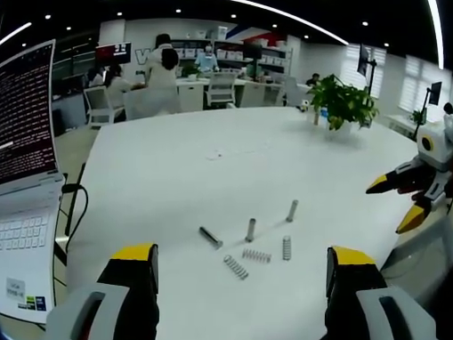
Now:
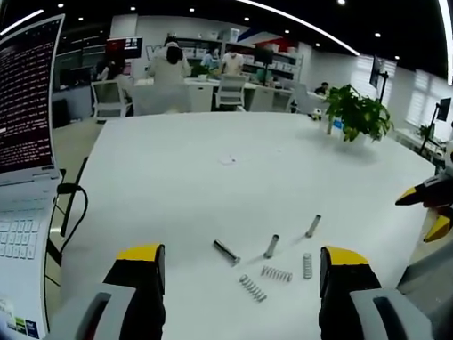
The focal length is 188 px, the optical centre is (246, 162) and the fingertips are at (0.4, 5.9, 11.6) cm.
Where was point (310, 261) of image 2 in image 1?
[289, 243]
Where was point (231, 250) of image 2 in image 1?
[214, 235]
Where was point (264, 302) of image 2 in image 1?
[246, 279]
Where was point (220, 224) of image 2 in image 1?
[207, 214]
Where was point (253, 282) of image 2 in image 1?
[236, 262]
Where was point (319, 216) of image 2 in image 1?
[296, 202]
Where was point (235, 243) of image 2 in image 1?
[218, 229]
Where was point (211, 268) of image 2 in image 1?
[197, 251]
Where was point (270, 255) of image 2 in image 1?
[250, 239]
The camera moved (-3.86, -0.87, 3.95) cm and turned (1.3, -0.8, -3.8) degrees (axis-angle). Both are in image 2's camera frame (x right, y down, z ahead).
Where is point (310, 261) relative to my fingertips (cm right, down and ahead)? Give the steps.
Match in image 1: (289, 243)
Lens distortion: too large to triangulate
Estimated depth ≈ 30.2 cm
Right of the camera ≈ 11.8 cm
Down from the camera ≈ 18.3 cm
From the fingertips = (right, down, depth) - fingertips = (11.8, 18.3, 30.2) - (0.4, 5.9, 11.6) = (11.4, 12.4, 18.6) cm
Between the fingers? no
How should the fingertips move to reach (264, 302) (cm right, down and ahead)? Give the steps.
Match in image 1: (246, 279)
Lens distortion: too large to triangulate
Estimated depth ≈ 22.9 cm
Right of the camera ≈ 2.7 cm
Down from the camera ≈ 21.3 cm
From the fingertips = (right, down, depth) - fingertips = (2.7, 21.3, 22.9) - (0.4, 5.9, 11.6) = (2.3, 15.4, 11.3) cm
Between the fingers? no
